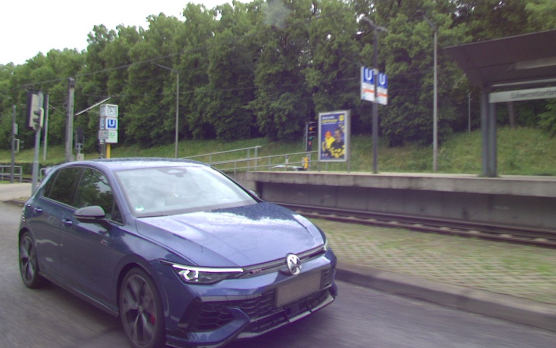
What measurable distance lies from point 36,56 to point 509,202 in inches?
3436

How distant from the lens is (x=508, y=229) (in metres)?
8.71

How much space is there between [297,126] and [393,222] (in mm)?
30494

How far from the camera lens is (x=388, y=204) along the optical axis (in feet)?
40.5

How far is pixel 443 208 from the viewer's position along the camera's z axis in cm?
1118

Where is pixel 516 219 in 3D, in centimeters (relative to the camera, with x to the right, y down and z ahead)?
(565, 104, 988)

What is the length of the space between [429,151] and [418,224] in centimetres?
2347

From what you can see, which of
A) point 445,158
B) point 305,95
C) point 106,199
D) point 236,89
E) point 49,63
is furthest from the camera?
point 49,63

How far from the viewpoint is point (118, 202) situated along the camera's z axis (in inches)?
233

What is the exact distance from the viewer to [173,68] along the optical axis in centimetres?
5570

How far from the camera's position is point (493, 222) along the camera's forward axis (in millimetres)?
10214

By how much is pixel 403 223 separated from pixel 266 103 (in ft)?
107

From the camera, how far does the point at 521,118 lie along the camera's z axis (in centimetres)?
3659

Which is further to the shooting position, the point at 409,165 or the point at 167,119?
the point at 167,119

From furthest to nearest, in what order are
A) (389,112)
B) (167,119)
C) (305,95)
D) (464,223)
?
(167,119) → (305,95) → (389,112) → (464,223)

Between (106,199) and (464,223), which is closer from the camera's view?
(106,199)

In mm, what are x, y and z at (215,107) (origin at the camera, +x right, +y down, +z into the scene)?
(-6727, -7023, 46961)

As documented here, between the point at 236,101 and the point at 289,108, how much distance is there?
29.6 feet

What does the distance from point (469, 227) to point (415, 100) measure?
25.4 meters

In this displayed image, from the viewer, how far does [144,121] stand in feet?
178

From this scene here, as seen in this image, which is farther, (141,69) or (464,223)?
(141,69)

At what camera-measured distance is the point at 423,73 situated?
31.4m

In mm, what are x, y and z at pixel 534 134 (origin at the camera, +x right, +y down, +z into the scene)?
(18233, -2744, 29227)
